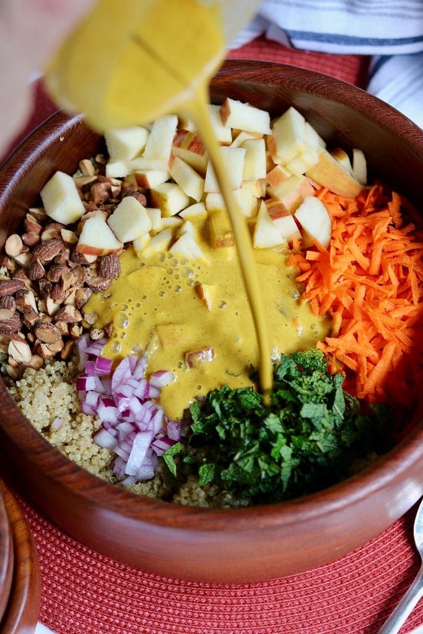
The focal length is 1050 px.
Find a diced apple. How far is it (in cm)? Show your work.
Location: (334, 176)
Edges: (316, 163), (358, 194)
Apparent size = √((358 − 316)² + (194 − 163)²) = 52 px
Actual size ≈ 3.0 cm
Distance from the camera = focal length × actual size / apparent size = 1050 × 3.0 / 52 = 60.6 cm
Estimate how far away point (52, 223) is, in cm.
59.4
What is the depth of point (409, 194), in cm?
60.0
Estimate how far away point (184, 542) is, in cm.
46.4
